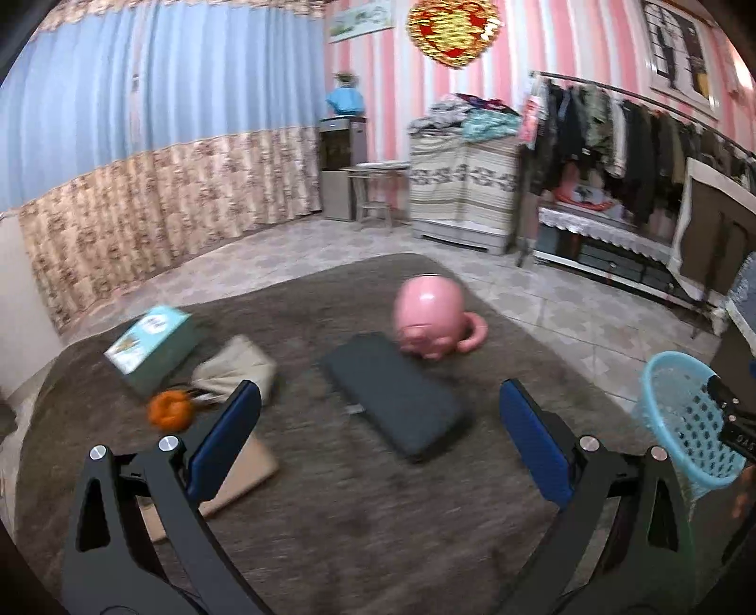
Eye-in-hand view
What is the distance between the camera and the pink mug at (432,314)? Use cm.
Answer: Its depth is about 29.4 centimetres.
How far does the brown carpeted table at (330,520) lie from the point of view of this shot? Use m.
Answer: The brown carpeted table at (330,520) sits about 0.165 metres away.
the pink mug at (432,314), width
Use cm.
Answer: Looks like 8.1 centimetres.
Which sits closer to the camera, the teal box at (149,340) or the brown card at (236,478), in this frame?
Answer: It looks like the brown card is nearer.
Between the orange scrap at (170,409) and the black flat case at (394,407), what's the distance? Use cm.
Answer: My estimate is 21.9 centimetres.
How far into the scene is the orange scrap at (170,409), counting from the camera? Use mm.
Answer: Depth: 217 millimetres.
